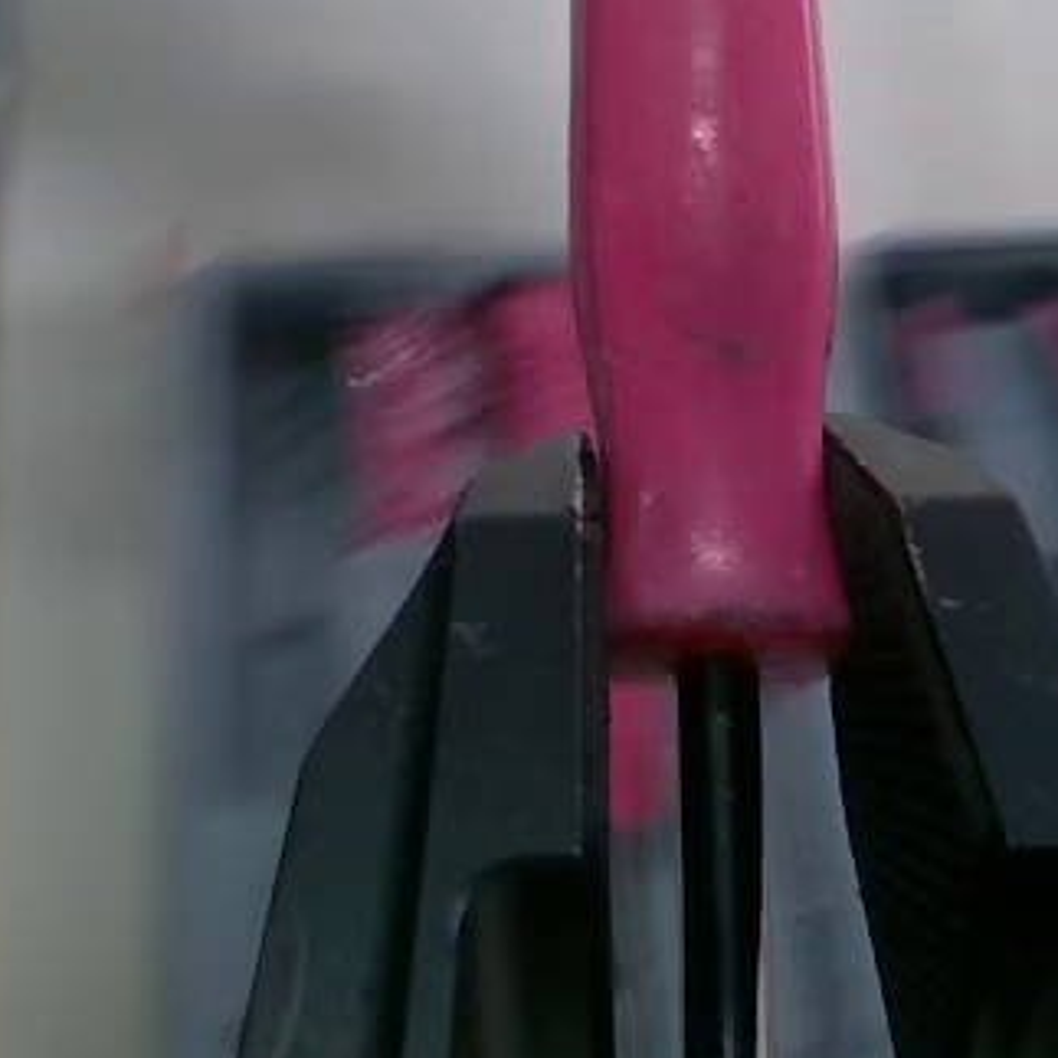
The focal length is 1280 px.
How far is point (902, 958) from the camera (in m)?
0.07
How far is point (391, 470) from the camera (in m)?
0.23
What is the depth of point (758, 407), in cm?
8.9
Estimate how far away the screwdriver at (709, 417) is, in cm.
9.2
